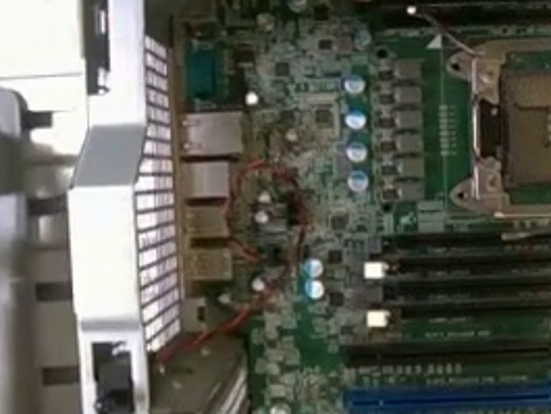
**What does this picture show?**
It shows a close view of a computer's green circuit board beside a pale metal frame with a slotted grille.

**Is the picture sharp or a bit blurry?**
It is somewhat blurry, with fine details on the board looking soft.

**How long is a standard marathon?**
About 42.2 kilometres

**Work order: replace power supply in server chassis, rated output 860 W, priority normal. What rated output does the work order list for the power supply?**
860 W

**Give the depth of the spot at x=250, y=402 relative to the camera.**
roughly 36.7 cm

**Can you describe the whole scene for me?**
A green circuit board packed with small electronic parts fills most of the view, with a processor socket at the right and dark slots below it. A pale metal piece with a slotted grille runs down the left side, next to a row of connectors. A thin red wire loops across the board near those connectors.

**Distance of the motherboard at x=317, y=127 from the lens?**
roughly 35.8 cm

**Depth reading at the spot at x=468, y=55?**
roughly 35.0 cm

